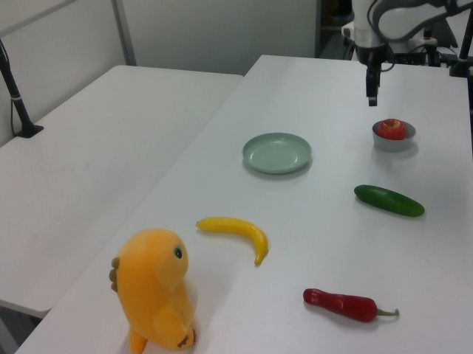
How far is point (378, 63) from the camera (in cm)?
113.8
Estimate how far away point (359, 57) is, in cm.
115.4
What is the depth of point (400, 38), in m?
0.968
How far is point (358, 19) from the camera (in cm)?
108.0
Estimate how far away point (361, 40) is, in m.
1.106
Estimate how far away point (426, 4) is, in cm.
90.4
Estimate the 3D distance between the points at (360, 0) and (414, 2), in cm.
15.4
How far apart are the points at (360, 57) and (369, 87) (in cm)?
7.9
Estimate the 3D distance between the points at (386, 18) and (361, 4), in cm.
11.8
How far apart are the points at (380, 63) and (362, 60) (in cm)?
4.4
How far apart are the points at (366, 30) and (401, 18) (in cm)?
14.9
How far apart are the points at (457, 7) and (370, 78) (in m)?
0.282
